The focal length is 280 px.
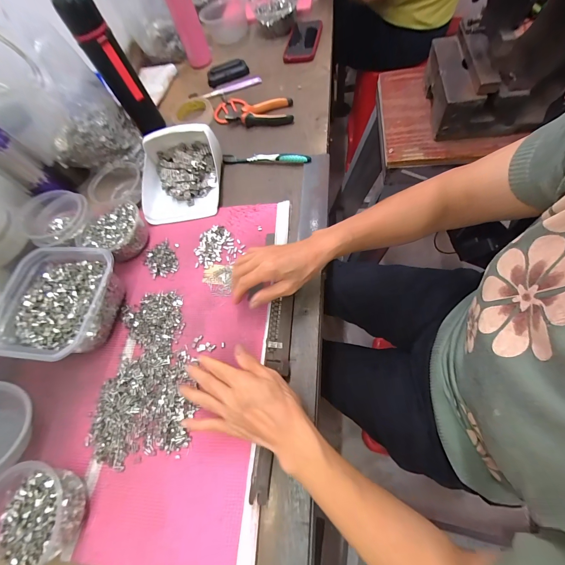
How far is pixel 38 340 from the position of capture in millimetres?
418

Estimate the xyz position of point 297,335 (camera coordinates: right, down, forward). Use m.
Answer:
(0.022, 0.078, 0.413)

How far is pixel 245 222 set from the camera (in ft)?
1.643

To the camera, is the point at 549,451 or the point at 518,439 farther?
the point at 518,439

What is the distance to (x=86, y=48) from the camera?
1.662 feet

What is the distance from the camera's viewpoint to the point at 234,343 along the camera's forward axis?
1.348ft

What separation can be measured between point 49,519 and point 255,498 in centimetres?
24.6

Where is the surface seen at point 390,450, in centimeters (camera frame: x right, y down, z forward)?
(19.9, 31.0, 51.3)

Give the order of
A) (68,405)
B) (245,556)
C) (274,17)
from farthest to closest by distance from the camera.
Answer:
(274,17) → (68,405) → (245,556)

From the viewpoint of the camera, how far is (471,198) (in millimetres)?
341

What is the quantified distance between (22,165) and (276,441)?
0.652 meters

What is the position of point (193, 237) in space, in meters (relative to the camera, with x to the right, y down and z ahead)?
(-0.165, -0.082, 0.511)

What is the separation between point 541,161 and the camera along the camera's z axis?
0.264 m

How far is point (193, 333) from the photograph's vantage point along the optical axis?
0.427 meters

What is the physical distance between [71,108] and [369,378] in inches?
29.85

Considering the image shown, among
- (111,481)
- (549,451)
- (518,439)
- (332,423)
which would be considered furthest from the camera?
(332,423)

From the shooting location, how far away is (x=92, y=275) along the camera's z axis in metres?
0.440

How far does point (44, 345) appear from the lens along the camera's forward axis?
1.361ft

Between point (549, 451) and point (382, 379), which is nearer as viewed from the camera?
point (549, 451)

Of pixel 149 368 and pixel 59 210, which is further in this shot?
pixel 59 210

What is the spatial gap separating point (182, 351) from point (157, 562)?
9.27 inches

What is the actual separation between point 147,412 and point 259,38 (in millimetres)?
948

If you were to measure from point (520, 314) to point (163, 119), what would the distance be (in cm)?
77.4
